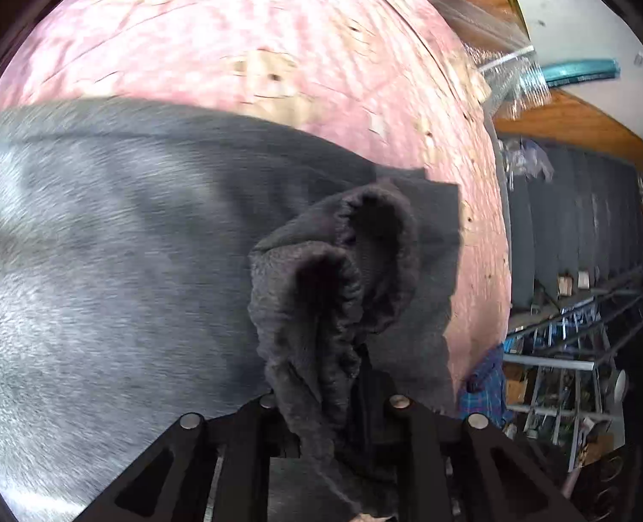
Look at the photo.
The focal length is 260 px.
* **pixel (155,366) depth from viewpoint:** 3 in
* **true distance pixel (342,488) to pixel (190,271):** 4 in
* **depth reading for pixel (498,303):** 18 in
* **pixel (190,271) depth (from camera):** 4 in
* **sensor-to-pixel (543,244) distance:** 54 in
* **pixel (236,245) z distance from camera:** 4 in
